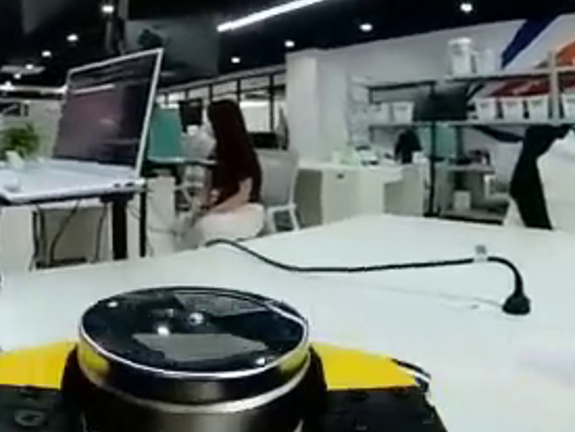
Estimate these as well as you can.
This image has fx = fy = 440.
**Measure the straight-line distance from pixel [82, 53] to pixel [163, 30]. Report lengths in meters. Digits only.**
3.477

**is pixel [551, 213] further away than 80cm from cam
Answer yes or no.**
yes

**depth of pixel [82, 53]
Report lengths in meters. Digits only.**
4.697

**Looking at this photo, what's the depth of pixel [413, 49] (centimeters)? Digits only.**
534.2

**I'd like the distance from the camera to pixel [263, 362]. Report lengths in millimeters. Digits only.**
89

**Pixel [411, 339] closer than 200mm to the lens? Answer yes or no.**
no

